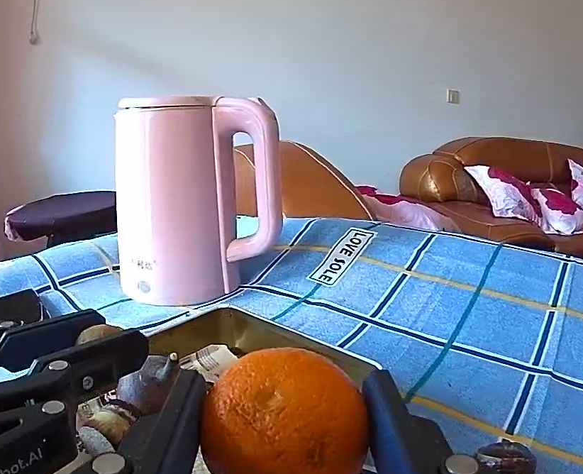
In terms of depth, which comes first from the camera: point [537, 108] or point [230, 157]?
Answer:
point [230, 157]
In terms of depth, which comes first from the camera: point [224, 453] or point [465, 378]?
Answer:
point [224, 453]
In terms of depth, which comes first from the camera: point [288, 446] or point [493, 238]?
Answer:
point [288, 446]
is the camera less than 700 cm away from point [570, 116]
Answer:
yes
